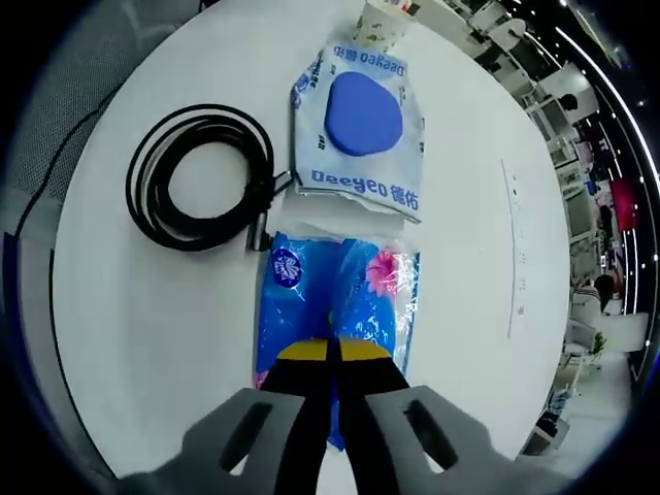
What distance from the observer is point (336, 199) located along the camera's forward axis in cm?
16.5

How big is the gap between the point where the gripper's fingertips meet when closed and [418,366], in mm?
96

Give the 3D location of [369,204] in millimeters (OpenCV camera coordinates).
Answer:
(25, -28, 152)

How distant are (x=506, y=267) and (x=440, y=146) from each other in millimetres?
189

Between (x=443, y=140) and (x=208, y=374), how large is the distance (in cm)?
33.3

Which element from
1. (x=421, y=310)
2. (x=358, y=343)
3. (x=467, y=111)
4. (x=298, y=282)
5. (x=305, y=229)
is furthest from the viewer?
(x=467, y=111)

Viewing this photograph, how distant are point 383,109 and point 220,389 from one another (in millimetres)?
279

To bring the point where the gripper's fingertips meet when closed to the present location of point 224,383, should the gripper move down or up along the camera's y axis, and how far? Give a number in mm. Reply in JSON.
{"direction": "down", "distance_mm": 43}

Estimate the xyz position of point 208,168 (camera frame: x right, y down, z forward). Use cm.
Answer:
(-9.3, -5.6, 13.6)

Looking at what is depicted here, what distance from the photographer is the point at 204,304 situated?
0.123 meters

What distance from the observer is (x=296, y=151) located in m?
0.151

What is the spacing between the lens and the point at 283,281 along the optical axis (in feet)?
0.415

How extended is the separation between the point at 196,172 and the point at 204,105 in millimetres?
55

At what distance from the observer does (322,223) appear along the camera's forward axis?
0.158m

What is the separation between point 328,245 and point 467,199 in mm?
190

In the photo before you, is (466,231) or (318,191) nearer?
(318,191)

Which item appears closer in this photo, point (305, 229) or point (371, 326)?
point (371, 326)

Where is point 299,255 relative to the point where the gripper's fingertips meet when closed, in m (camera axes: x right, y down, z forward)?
(-0.032, -0.048, 0.003)

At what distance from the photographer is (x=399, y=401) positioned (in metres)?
0.056

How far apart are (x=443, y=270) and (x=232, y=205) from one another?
191mm

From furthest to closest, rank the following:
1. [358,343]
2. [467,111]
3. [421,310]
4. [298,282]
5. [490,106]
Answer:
[490,106]
[467,111]
[421,310]
[298,282]
[358,343]

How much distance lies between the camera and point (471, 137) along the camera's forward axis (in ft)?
0.830

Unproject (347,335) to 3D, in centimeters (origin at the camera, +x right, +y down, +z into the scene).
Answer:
(0.7, 4.9, 11.0)

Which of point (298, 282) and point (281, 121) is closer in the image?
point (298, 282)

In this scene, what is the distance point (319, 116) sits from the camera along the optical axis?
17.2cm

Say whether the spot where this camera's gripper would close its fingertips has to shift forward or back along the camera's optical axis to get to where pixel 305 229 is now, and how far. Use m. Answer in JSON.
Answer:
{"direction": "forward", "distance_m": 0.026}

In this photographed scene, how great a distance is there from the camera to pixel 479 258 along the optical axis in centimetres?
21.2
